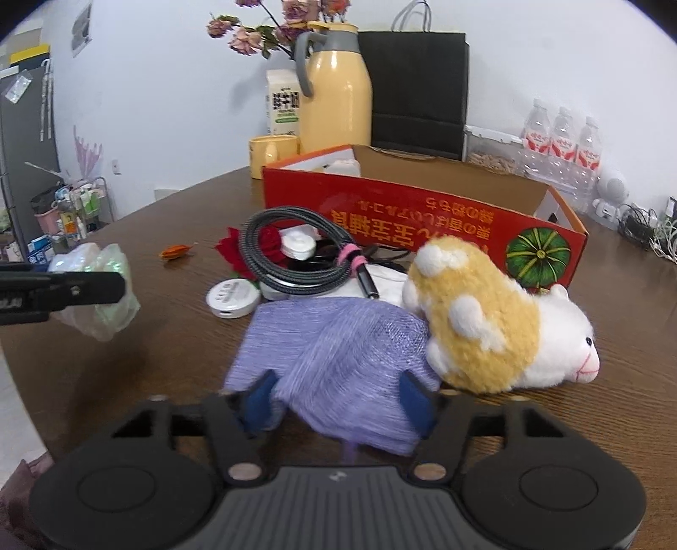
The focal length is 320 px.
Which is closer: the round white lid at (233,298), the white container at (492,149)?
The round white lid is closer.
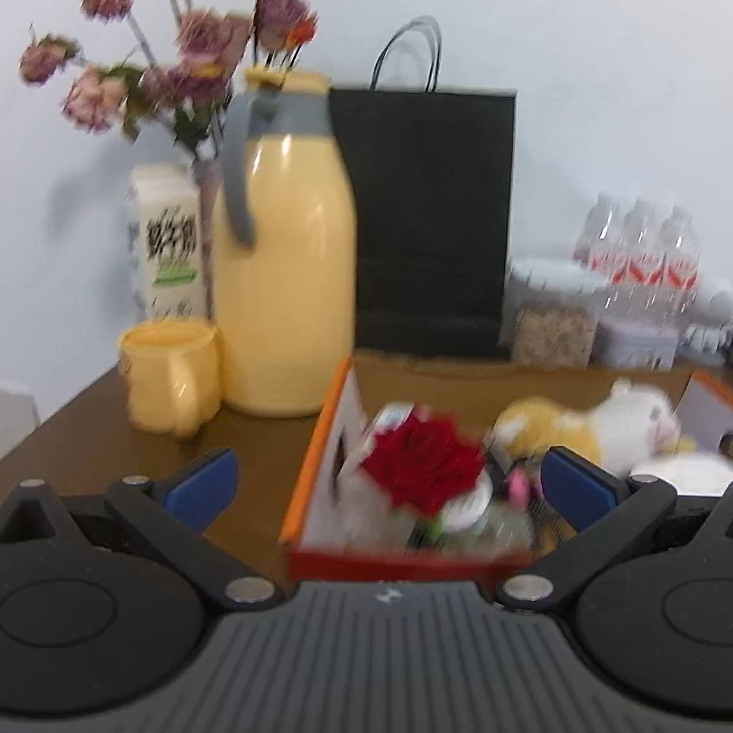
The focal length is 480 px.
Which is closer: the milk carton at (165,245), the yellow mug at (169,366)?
The yellow mug is closer.
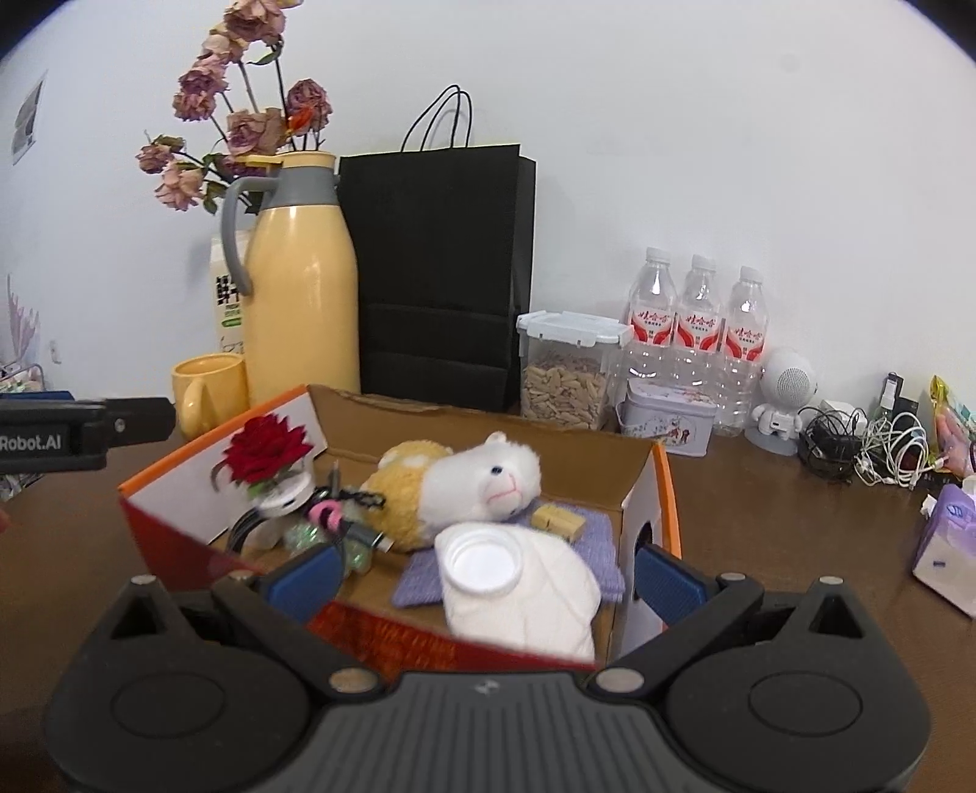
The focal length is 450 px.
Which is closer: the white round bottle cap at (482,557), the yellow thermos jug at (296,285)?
The white round bottle cap is closer.
